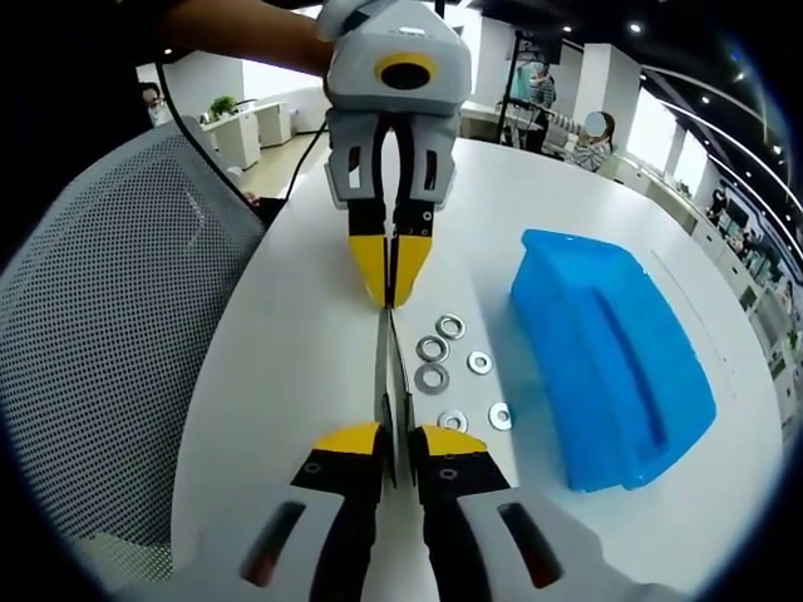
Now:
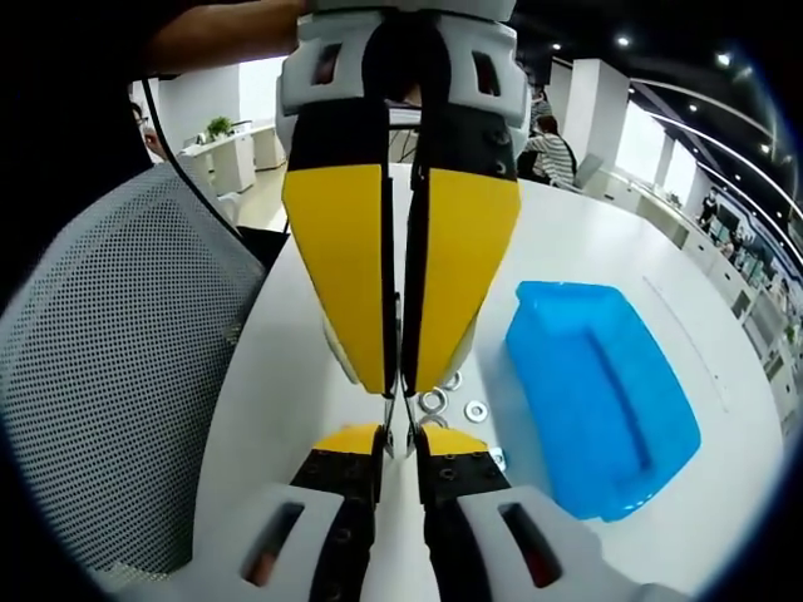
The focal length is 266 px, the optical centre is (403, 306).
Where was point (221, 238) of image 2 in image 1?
[222, 196]
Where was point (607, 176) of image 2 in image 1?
[618, 160]
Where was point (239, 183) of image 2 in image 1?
[243, 161]
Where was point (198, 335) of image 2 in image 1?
[194, 290]
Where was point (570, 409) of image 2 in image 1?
[582, 360]
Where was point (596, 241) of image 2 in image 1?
[605, 212]
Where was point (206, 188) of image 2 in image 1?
[208, 150]
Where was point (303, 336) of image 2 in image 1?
[299, 286]
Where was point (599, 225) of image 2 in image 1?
[608, 199]
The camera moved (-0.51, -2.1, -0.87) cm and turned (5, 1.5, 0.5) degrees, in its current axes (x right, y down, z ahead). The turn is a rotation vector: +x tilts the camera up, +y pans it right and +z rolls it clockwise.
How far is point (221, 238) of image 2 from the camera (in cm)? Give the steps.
Match in image 1: (222, 196)
Lens distortion: too large to triangulate
Depth ≈ 19.9 cm
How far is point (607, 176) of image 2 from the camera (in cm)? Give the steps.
Match in image 1: (618, 160)
Lens distortion: too large to triangulate
Depth ≈ 244.1 cm
